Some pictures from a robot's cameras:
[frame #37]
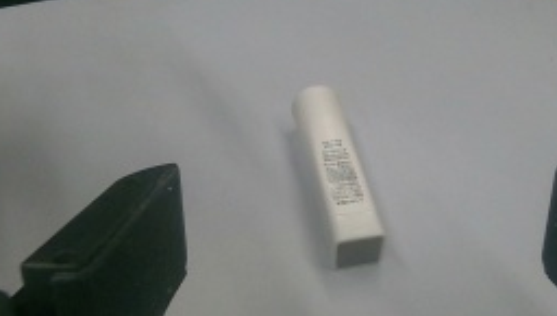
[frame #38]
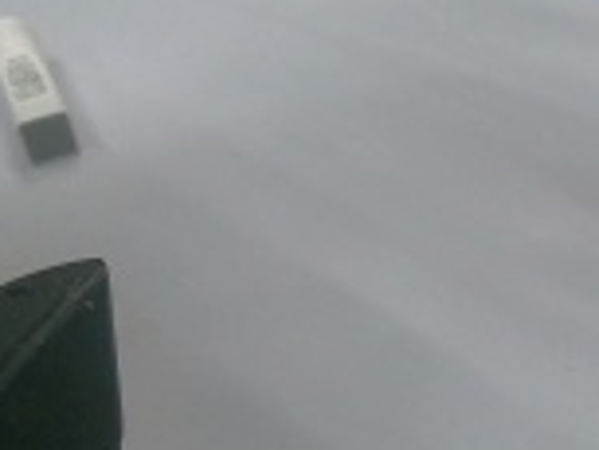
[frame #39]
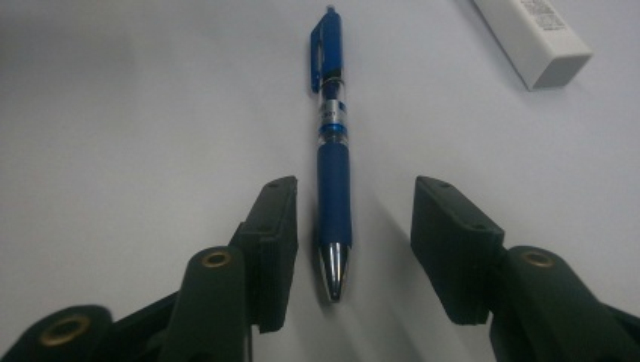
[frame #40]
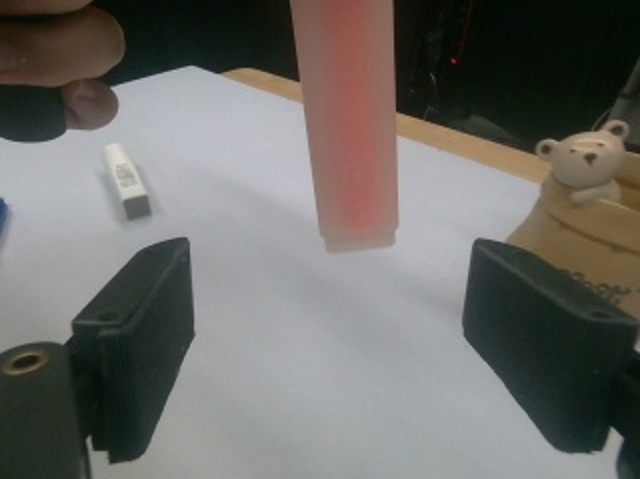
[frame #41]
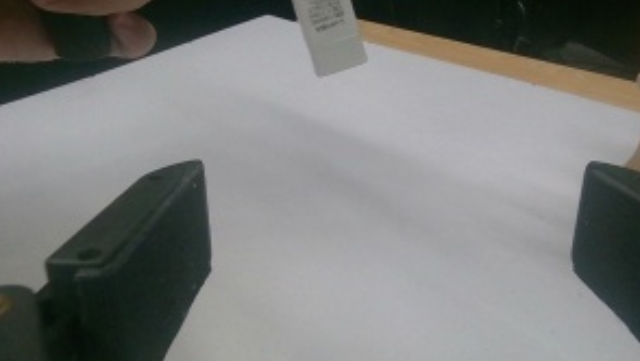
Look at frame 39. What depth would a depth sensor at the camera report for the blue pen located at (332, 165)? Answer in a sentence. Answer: The blue pen located at (332, 165) sits 4.5 inches from the camera.
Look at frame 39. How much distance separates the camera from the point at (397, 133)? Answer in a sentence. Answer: The point at (397, 133) has a depth from the camera of 5.4 inches.
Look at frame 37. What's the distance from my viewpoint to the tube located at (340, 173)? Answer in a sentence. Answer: The tube located at (340, 173) is at a depth of 7.5 inches.
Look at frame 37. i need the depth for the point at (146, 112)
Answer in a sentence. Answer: From the lens, the point at (146, 112) is about 10.2 inches away.
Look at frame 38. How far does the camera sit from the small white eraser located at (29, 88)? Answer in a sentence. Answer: Along the camera's viewing axis, the small white eraser located at (29, 88) is 13.3 inches out.
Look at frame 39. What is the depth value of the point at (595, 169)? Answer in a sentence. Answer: From the lens, the point at (595, 169) is about 5.0 inches away.
